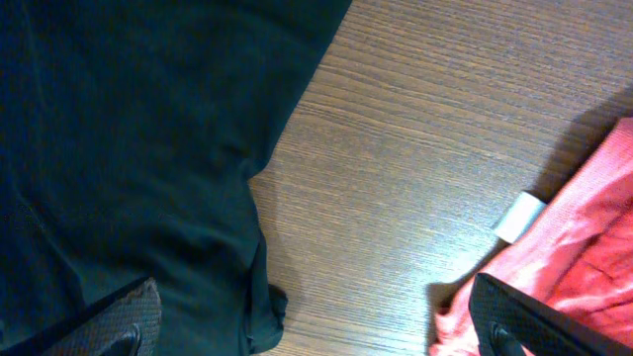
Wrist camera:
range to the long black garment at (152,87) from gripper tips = 165 mm
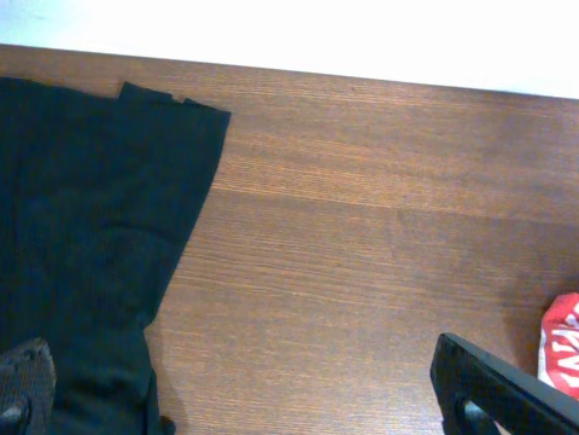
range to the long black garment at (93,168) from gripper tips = 369 mm
